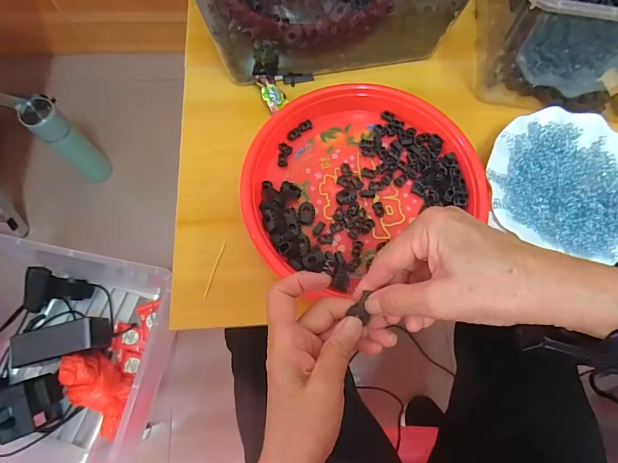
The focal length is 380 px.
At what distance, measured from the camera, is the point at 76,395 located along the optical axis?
0.556 m

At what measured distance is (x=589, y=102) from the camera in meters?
0.427

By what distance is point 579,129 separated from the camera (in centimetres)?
39.8

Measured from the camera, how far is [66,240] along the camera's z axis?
3.456 feet

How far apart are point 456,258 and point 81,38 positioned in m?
1.205

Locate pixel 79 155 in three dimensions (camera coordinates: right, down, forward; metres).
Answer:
(-0.511, -0.169, 0.850)

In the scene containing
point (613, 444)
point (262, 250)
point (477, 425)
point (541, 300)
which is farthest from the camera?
point (613, 444)

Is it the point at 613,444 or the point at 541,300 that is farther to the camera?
the point at 613,444

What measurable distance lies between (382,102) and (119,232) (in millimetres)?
1043

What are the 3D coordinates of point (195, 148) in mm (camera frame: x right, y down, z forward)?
(-124, -90, 414)

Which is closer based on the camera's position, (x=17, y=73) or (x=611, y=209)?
(x=611, y=209)

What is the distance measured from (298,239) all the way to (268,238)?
29 millimetres

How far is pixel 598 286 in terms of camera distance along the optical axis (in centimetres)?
18.8

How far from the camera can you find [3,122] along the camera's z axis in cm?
106.1

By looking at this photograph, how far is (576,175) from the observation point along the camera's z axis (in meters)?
0.391

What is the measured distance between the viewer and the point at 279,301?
0.266 metres

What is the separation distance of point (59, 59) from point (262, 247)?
42.63 inches

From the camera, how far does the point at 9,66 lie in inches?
42.29

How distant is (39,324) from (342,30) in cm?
66.2

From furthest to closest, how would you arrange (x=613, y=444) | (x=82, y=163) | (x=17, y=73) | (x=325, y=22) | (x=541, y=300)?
1. (x=17, y=73)
2. (x=82, y=163)
3. (x=613, y=444)
4. (x=325, y=22)
5. (x=541, y=300)

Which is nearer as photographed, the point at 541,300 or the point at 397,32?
the point at 541,300

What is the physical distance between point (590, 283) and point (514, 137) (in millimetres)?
256

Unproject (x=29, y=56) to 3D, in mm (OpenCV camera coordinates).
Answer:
(-777, -488, 1066)
